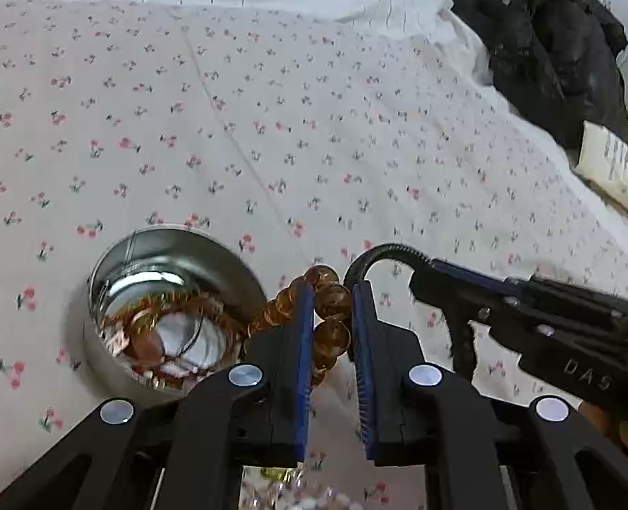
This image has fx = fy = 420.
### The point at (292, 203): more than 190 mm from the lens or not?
yes

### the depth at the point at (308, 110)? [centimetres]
It's 43.5 cm away.

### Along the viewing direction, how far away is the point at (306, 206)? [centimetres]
The depth is 34.2 cm.

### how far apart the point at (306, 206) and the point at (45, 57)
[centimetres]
Around 27.7 cm.

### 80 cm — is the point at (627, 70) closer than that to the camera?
no

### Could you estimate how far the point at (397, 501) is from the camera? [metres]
Roughly 0.220 m.

